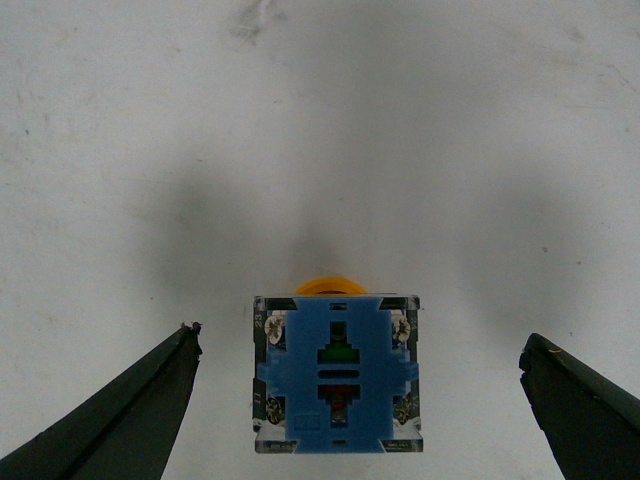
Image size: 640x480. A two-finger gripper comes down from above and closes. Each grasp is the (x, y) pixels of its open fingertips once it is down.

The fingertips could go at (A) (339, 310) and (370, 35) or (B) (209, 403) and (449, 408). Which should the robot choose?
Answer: B

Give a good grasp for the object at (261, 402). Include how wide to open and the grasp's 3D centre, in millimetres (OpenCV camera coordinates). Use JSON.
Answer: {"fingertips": [[226, 350], [435, 348]], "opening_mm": 56, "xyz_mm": [3, 28, 107]}

